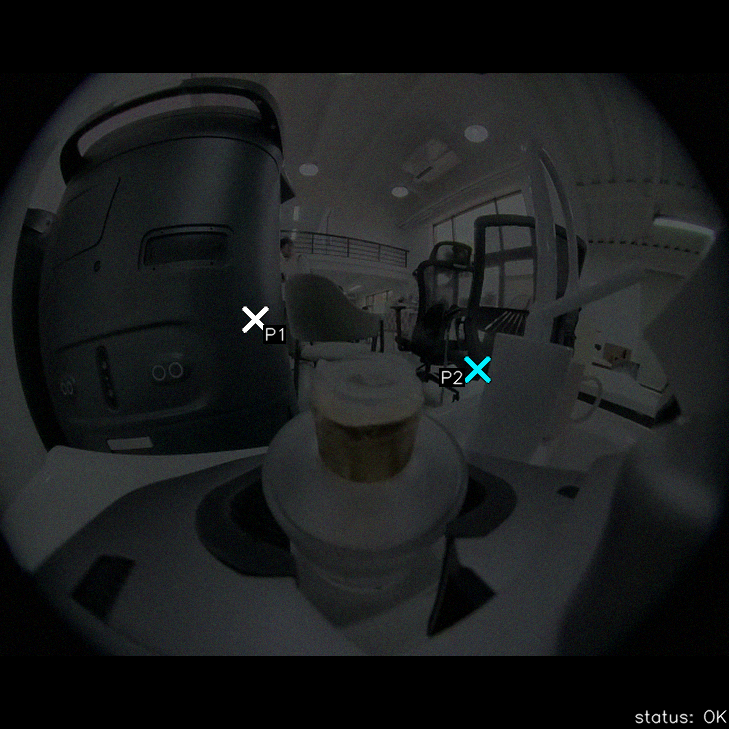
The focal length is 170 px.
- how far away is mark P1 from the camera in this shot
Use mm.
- about 217 millimeters
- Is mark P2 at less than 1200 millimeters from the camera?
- yep
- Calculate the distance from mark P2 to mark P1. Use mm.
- about 671 millimeters
